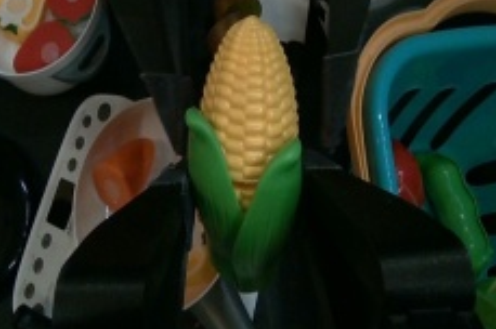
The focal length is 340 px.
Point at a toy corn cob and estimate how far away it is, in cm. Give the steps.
Location: (243, 154)
Edge pixels: (188, 156), (299, 151)
Apparent span = √((299 - 188)² + (156 - 151)²) = 111 px
Actual span ≈ 3.4 cm
Distance from the camera = focal length × actual span / apparent span = 340 × 3.4 / 111 = 10.4 cm
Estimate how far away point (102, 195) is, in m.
0.254
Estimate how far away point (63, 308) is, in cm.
7.1
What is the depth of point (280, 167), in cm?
9.7
